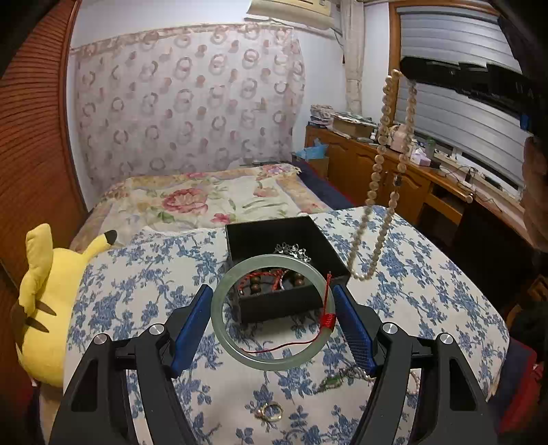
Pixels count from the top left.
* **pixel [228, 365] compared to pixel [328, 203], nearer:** pixel [228, 365]
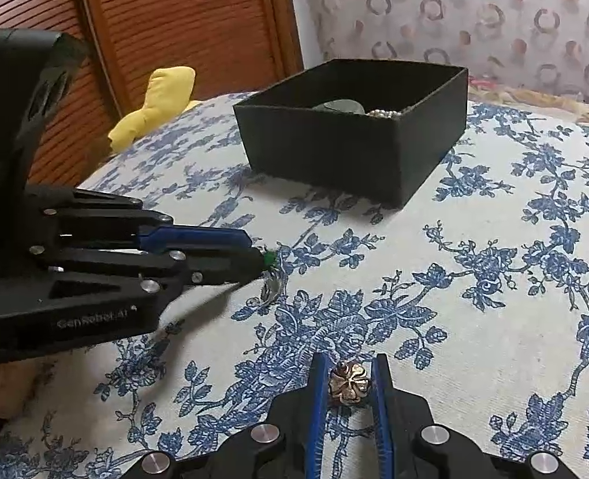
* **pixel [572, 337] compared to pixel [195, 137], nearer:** pixel [572, 337]
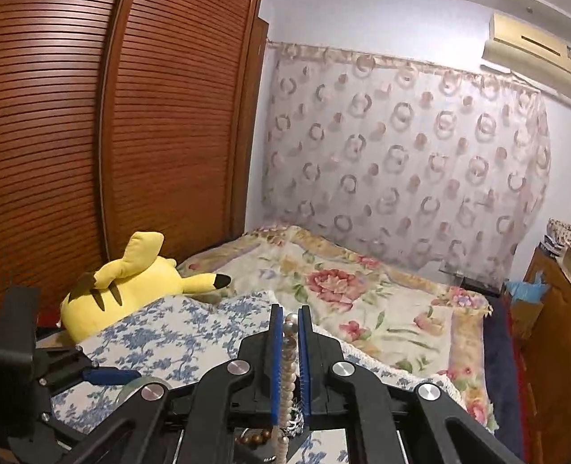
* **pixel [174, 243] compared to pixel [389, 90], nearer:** pixel [174, 243]
